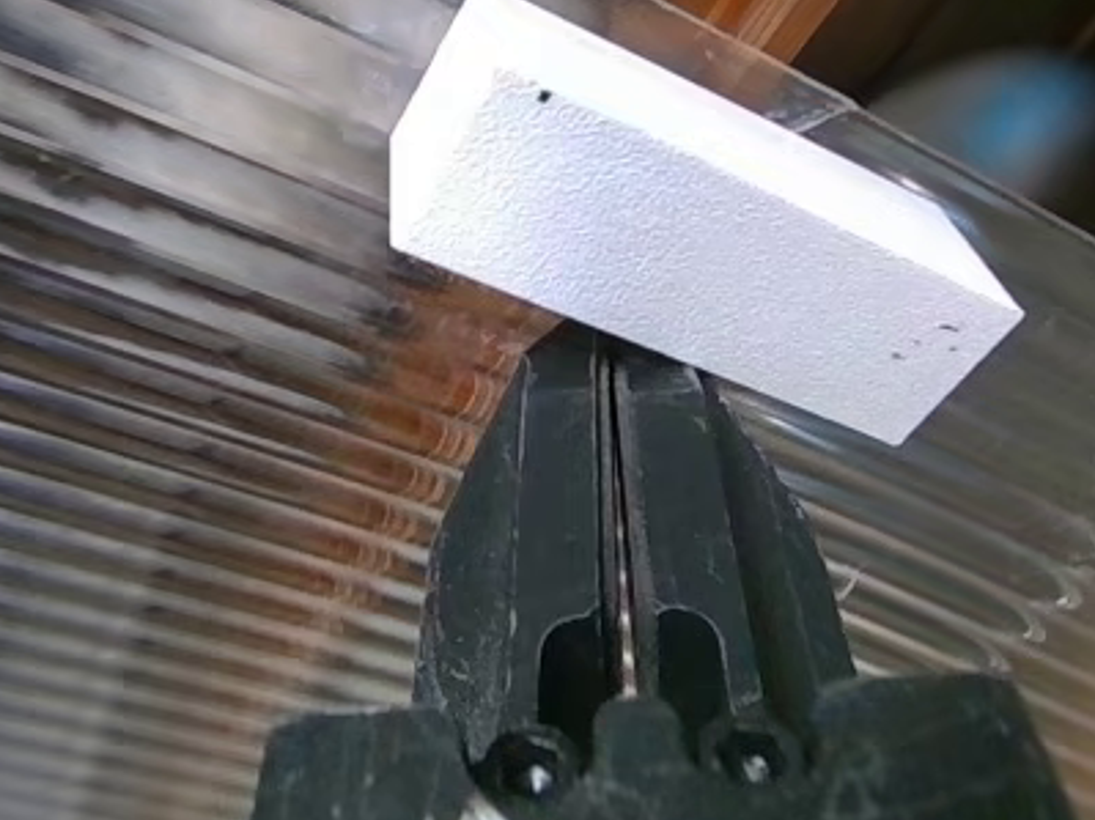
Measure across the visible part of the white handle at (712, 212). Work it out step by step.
True size: about 2.6 cm
Edge pixels: (648, 347), (758, 117)
Size in the image = sqrt((758 - 648)^2 + (347 - 117)^2) = 255 px
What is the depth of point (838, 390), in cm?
11.0
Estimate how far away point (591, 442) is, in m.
0.090
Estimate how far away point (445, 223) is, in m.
0.095
